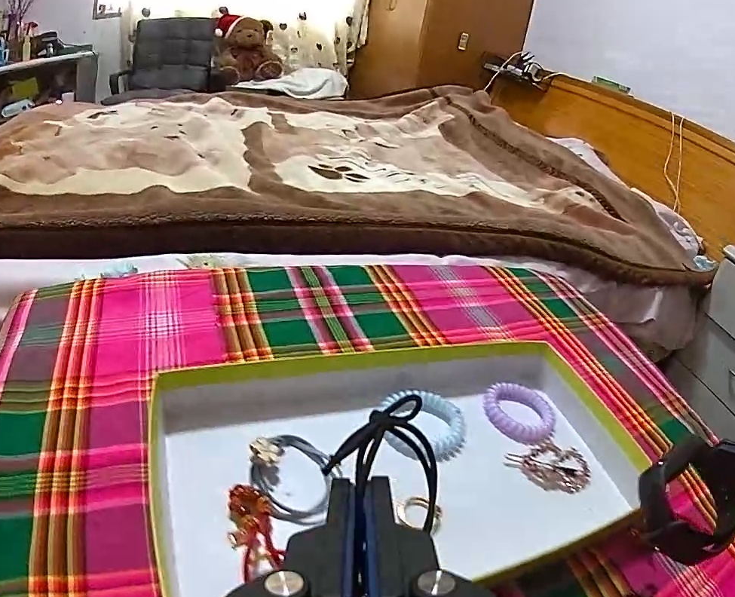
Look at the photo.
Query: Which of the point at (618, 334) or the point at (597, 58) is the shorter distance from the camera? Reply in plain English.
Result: Comparing the point at (618, 334) with the point at (597, 58), the nearer to the camera is the point at (618, 334).
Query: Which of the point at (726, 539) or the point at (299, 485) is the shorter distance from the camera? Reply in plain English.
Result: Comparing the point at (726, 539) with the point at (299, 485), the nearer to the camera is the point at (726, 539).
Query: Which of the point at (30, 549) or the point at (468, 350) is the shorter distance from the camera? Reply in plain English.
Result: Comparing the point at (30, 549) with the point at (468, 350), the nearer to the camera is the point at (30, 549).
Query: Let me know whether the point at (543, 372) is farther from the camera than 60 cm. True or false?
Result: False.
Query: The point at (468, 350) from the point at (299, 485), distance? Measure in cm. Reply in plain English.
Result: The distance from the point at (468, 350) to the point at (299, 485) is 15.2 cm.
